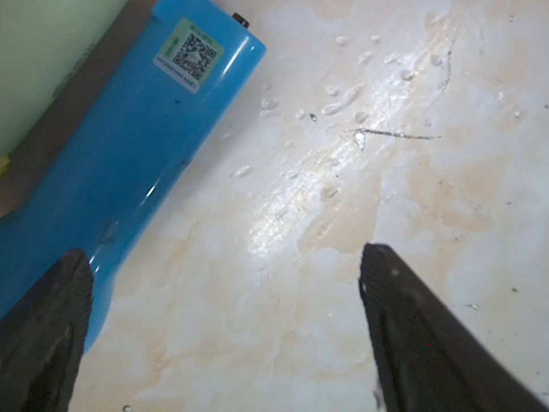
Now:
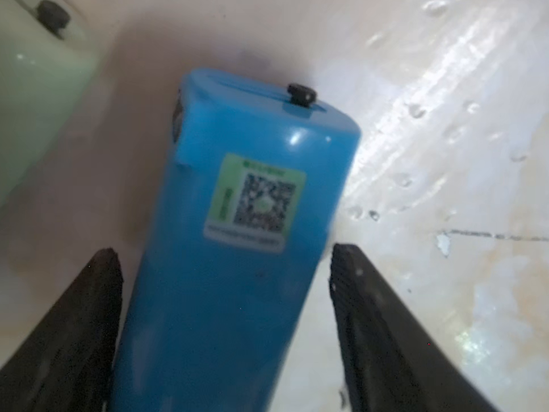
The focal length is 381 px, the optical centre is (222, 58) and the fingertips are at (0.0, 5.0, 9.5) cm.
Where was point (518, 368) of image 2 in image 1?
[412, 238]
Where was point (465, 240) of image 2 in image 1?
[374, 137]
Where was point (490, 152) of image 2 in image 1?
[388, 73]
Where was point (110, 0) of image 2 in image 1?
out of view
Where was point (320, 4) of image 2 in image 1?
out of view
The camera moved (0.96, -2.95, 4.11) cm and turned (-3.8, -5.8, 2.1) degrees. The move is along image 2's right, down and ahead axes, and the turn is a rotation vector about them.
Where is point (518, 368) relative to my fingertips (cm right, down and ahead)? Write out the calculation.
Same point in image 1: (412, 238)
Lens distortion: small
With the camera's turn undone = (412, 238) rotated by (3.8, 5.8, -2.1) degrees = (463, 209)
Parallax in y = 209 - 368 = -159 px
Pixels from centre = 209 - 58 = 151 px
Depth = (focal length · move down - pixels from centre · move ahead) / parallax = (381 · (-2.95) - 151 · 4.11) / (-159) = (-1123.95 - 620.61) / (-159) = -1744.56 / (-159) = 11.0 cm
Right of the camera ≈ 8.6 cm
Down from the camera ≈ 8.4 cm
From the fingertips = (right, down, depth) - fingertips = (8.6, 8.4, 11.0) - (0.0, 5.0, 9.5) = (8.6, 3.4, 1.5) cm
Between the fingers? no
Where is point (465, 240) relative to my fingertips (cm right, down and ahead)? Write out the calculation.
Same point in image 1: (374, 137)
Lens distortion: small
With the camera's turn undone = (374, 137) rotated by (3.8, 5.8, -2.1) degrees = (421, 108)
Parallax in y = 108 - 240 = -132 px
Pixels from centre = 108 - 58 = 50 px
Depth = (focal length · move down - pixels from centre · move ahead) / parallax = (381 · (-2.95) - 50 · 4.11) / (-132) = (-1123.95 - 205.5) / (-132) = -1329.45 / (-132) = 10.1 cm
Right of the camera ≈ 6.5 cm
Down from the camera ≈ 4.5 cm
From the fingertips = (right, down, depth) - fingertips = (6.5, 4.5, 10.1) - (0.0, 5.0, 9.5) = (6.5, -0.5, 0.6) cm
Between the fingers? no
